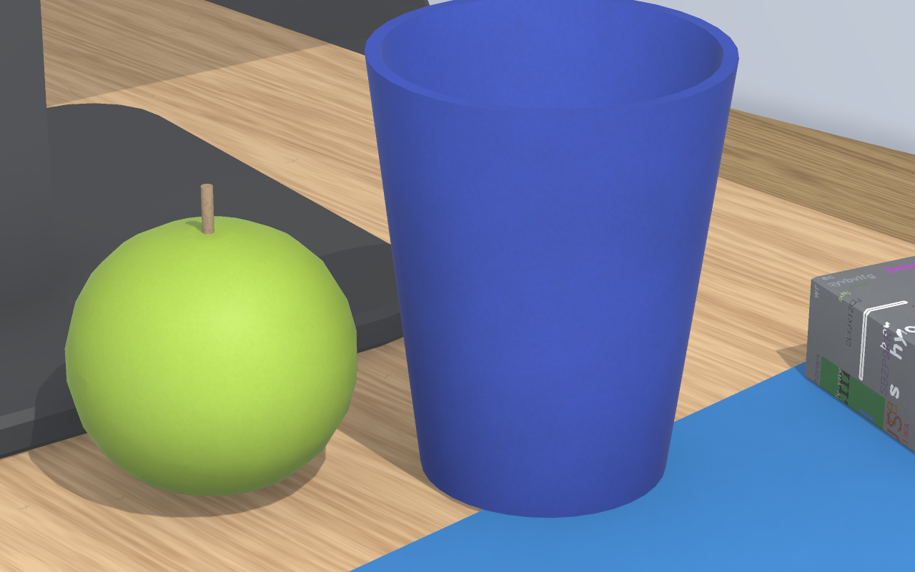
| spatial distance the spot at [714, 525] to the cup at [547, 237] | 7.5 cm |
| measured distance the spot at [173, 395] to the spot at [209, 470] | 1.9 cm |
| distance from camera to the spot at [173, 395] | 55.1 cm |
